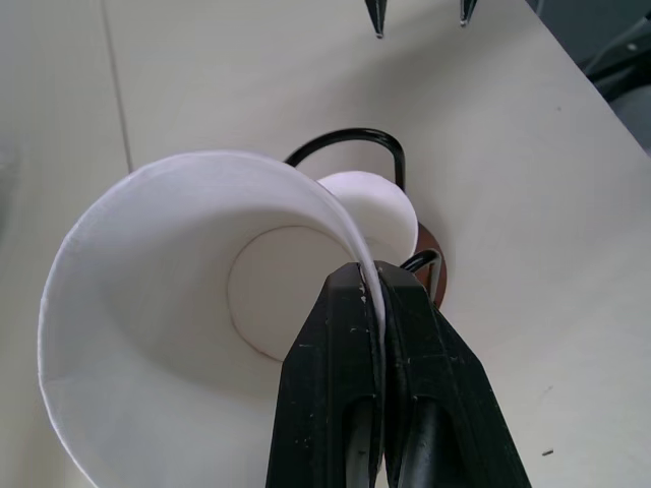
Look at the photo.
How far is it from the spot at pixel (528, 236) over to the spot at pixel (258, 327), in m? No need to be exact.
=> ~0.21 metres
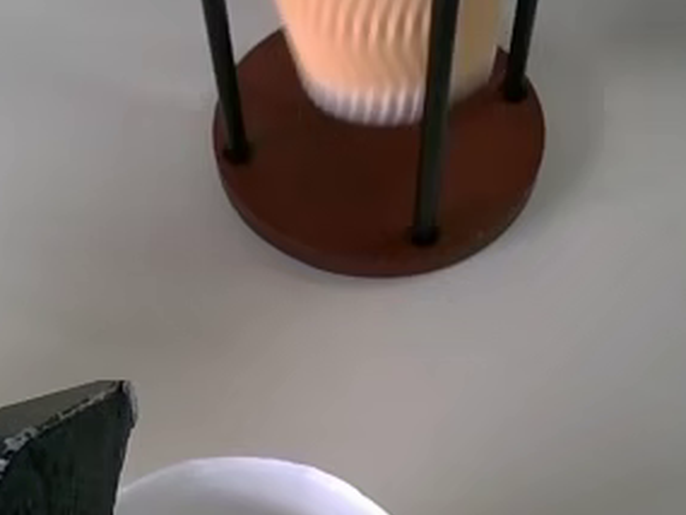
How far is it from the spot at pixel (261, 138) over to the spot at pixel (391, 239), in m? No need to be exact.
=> ~0.05 metres
